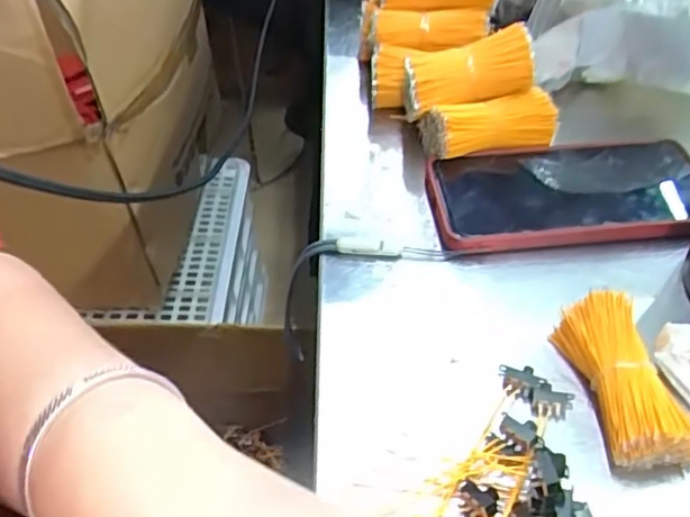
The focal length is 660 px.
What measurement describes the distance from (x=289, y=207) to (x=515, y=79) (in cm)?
114.7

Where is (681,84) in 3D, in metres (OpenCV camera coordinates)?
(0.239, -0.123, 0.469)

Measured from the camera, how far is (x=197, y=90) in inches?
34.28

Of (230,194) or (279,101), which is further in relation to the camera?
(279,101)

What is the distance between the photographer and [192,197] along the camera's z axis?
1046mm

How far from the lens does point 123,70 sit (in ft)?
2.232

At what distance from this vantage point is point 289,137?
1.633 m

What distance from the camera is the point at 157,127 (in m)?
0.772

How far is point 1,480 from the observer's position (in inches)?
8.84

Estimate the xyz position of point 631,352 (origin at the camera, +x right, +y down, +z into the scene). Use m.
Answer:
(0.131, 0.043, 0.304)

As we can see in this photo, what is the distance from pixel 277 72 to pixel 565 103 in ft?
3.540

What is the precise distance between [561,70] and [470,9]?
0.080 metres

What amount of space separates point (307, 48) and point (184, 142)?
0.965 feet

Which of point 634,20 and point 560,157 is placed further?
point 560,157

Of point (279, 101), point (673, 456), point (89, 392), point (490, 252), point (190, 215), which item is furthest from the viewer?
point (279, 101)

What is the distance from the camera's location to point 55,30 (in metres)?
0.594

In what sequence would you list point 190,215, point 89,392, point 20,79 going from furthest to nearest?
point 190,215, point 20,79, point 89,392

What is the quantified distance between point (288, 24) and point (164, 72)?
27.1cm

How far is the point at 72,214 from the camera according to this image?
28.62 inches

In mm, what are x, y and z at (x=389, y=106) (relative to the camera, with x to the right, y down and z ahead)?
(32, -109, 474)

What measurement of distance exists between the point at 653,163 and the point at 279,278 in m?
1.174

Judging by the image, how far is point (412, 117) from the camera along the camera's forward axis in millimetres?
438
